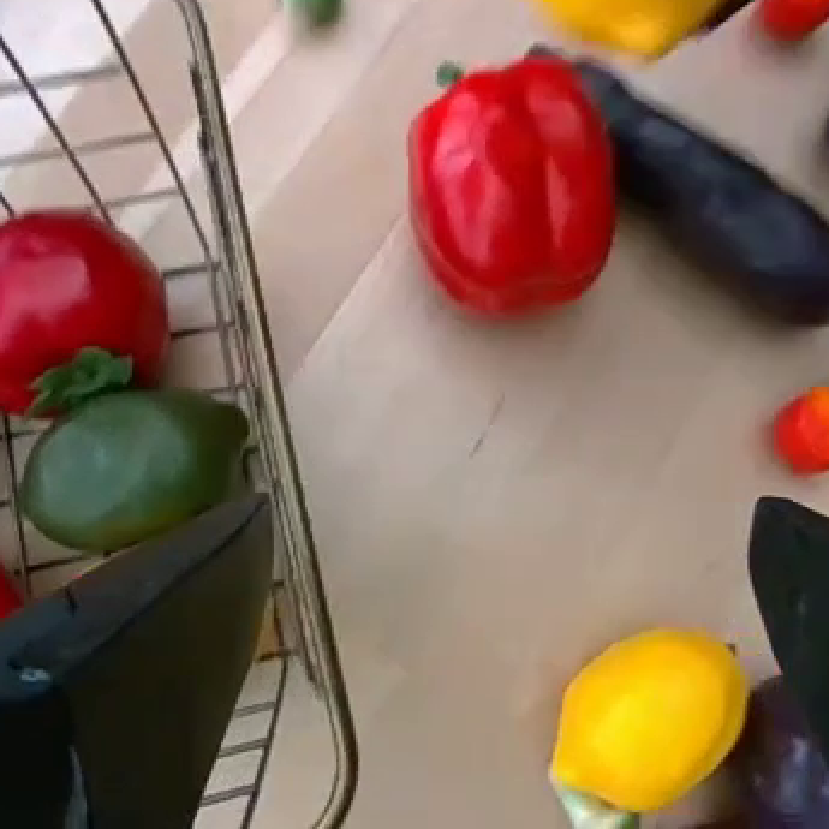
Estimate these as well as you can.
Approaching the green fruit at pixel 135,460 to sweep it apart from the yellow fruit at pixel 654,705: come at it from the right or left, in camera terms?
right
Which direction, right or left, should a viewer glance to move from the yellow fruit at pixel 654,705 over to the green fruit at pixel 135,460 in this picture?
left
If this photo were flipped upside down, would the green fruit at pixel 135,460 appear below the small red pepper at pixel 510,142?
no
